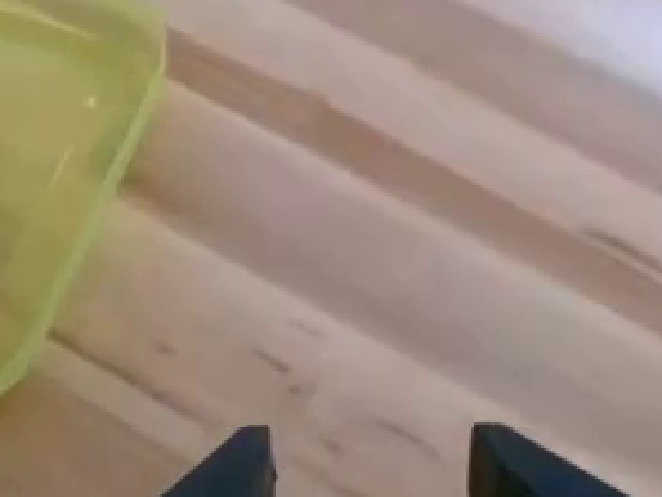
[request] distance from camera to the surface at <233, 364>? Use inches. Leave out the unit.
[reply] 9.4
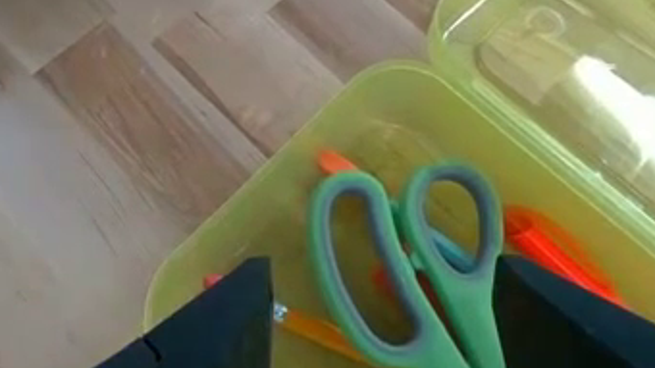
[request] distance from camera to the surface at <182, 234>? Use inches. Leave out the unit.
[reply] 9.4
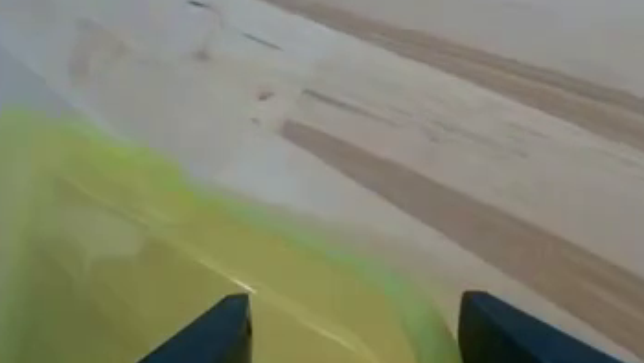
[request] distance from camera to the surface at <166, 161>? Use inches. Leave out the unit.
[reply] 10.1
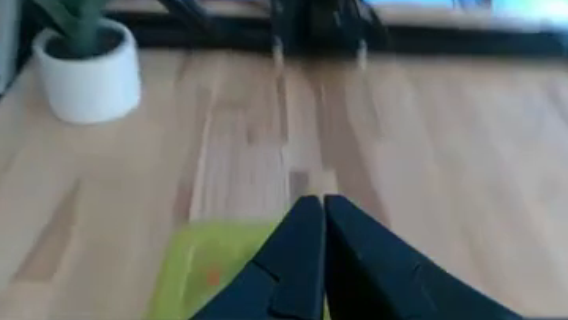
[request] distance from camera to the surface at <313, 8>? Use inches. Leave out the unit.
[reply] 25.2
